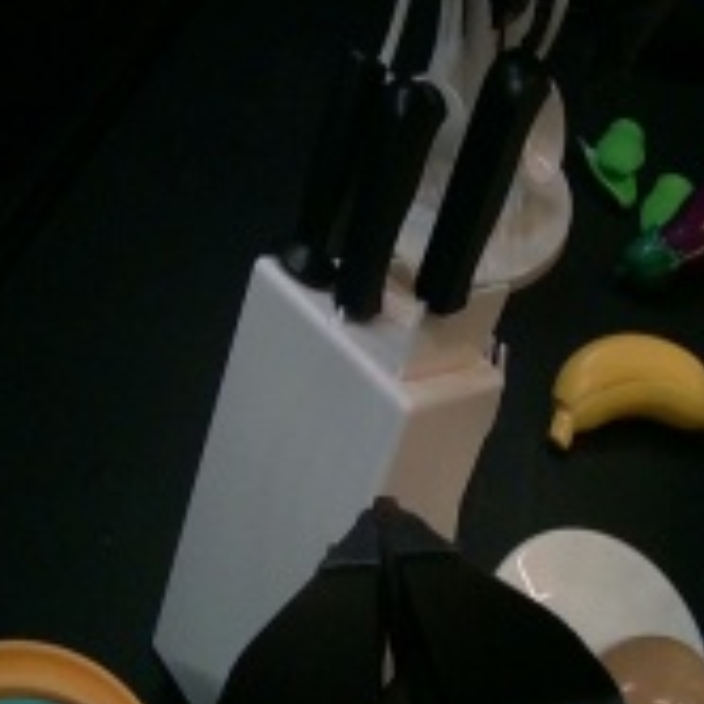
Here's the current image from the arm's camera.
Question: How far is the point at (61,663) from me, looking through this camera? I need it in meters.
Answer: 0.155 m

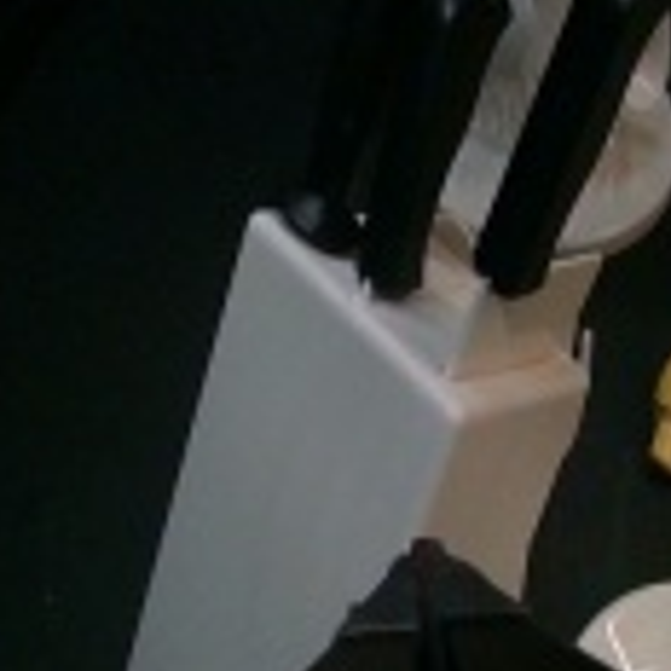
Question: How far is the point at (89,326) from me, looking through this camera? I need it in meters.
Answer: 0.385 m

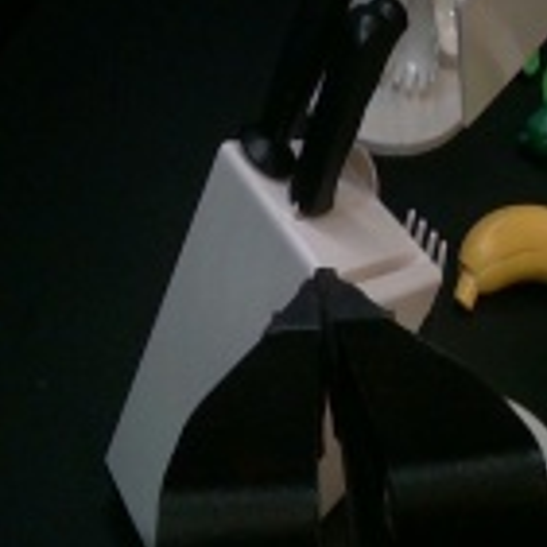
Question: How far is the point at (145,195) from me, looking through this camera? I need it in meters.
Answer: 0.368 m

